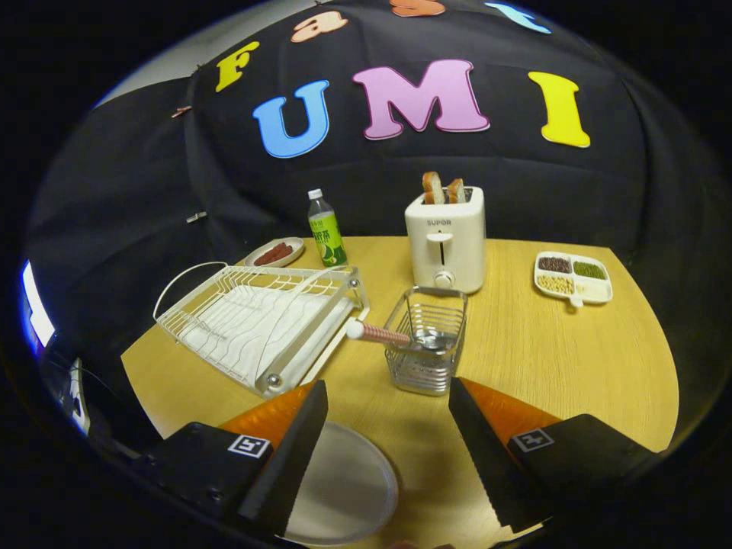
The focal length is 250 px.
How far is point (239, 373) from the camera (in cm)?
30.3
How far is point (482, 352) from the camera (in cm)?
29.7
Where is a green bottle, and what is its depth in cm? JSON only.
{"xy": [323, 222], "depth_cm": 49.8}
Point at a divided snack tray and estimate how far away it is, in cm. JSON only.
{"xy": [591, 288], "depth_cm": 33.0}
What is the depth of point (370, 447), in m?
0.196
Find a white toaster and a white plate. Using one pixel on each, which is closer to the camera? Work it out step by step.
White toaster: pixel (445, 226), depth ≈ 34.0 cm
White plate: pixel (343, 458), depth ≈ 18.6 cm
Comparison: 18.6 < 34.0
Answer: white plate
